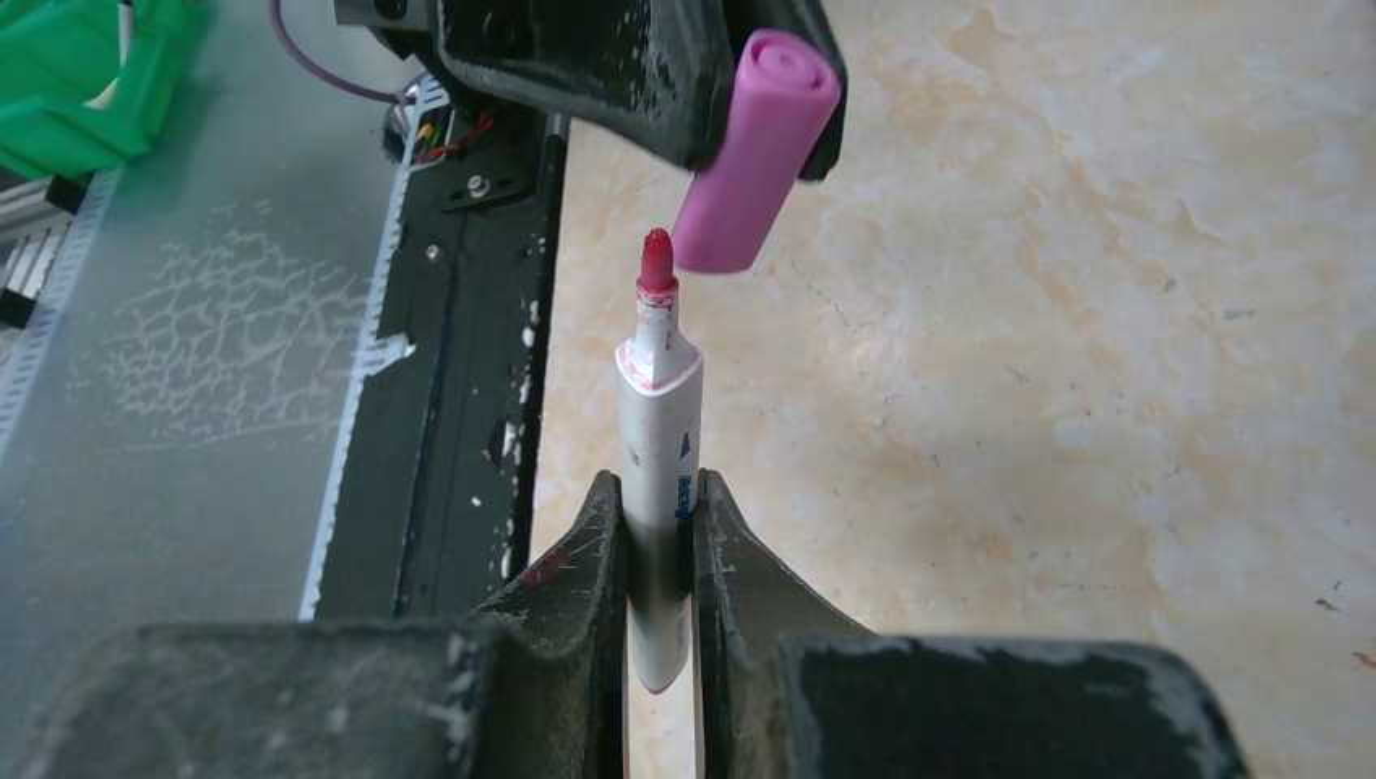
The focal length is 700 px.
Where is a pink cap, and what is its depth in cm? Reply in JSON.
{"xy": [786, 93], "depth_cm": 7.6}
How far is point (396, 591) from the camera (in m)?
0.354
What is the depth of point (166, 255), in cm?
55.2
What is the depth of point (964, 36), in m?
0.363
